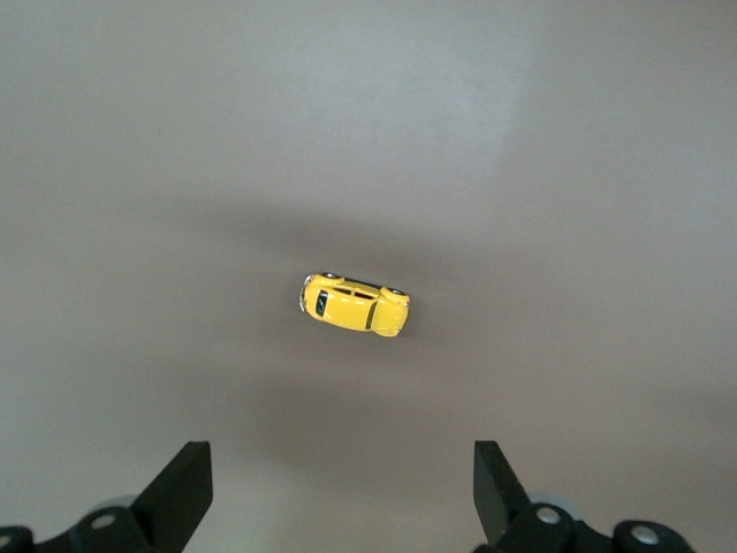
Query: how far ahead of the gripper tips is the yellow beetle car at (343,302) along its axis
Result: Approximately 26.9 centimetres.
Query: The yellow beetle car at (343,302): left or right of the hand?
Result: The answer is left.
